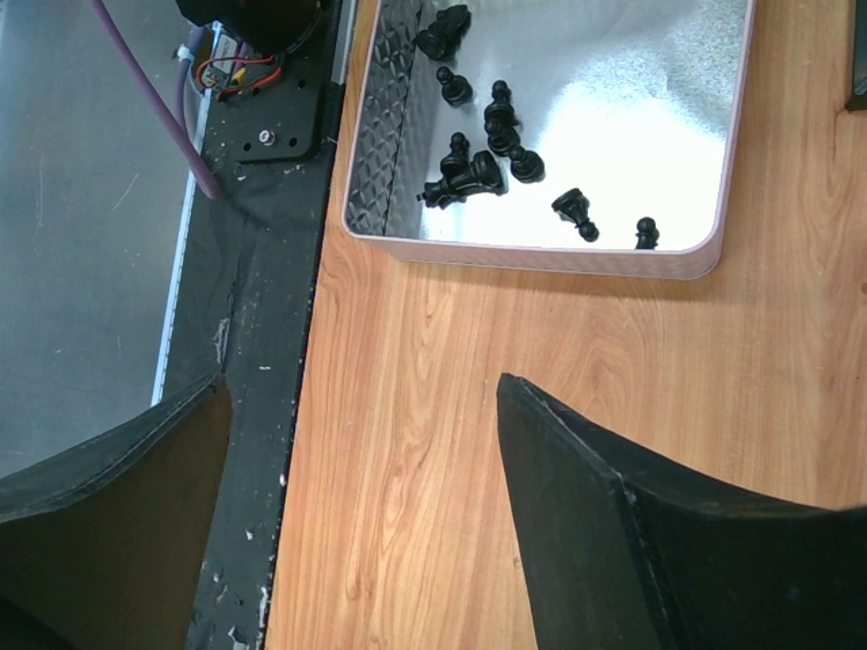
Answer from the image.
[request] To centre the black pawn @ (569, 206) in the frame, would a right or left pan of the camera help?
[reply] right
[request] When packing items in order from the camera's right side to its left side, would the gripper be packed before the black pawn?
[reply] no
